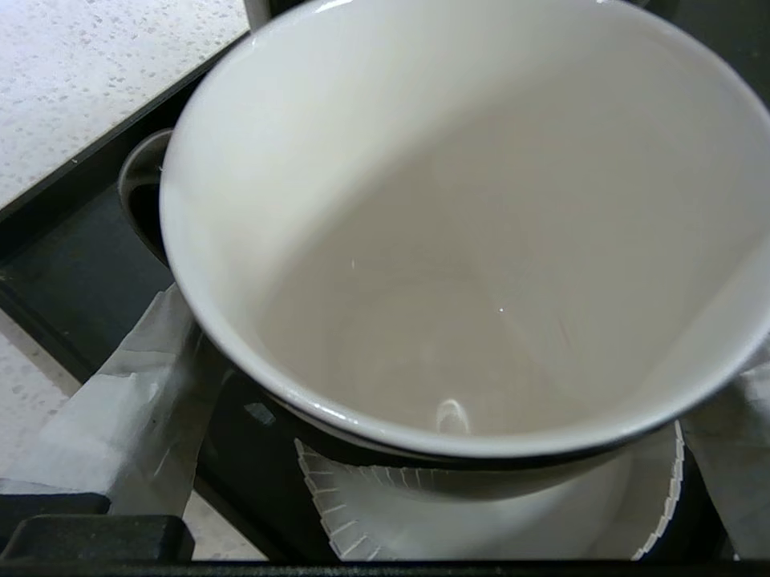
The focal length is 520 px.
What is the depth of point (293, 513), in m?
0.148
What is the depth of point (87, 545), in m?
0.067
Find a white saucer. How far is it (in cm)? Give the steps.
Pixel: (586, 510)
Endpoints: (317, 507), (680, 489)
Apparent size = √((680 - 317)² + (507 - 489)²) = 363 px
True size ≈ 9.6 cm
Depth = focal length × true size / apparent size = 520 × 9.6 / 363 = 13.8 cm
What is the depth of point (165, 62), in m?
0.266
